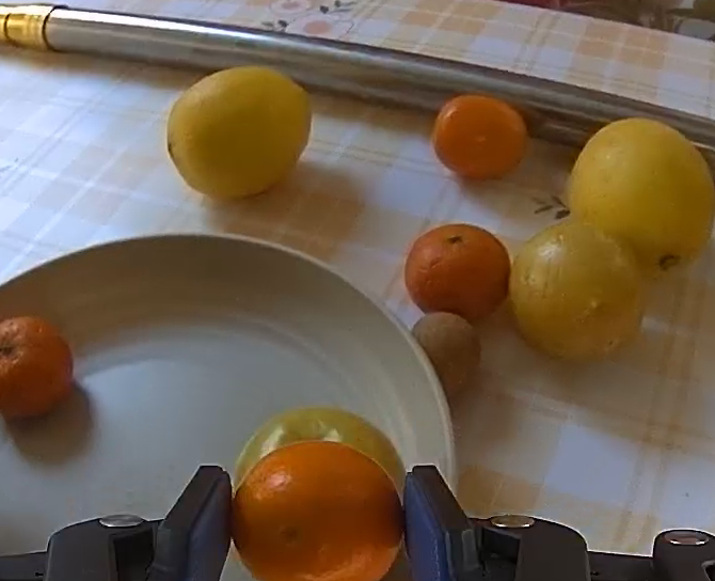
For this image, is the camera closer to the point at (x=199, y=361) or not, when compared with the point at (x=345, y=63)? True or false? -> True
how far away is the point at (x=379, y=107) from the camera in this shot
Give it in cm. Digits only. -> 38.3
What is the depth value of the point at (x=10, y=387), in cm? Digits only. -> 25.2
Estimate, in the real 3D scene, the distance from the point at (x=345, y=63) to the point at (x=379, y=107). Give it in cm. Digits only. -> 2.8
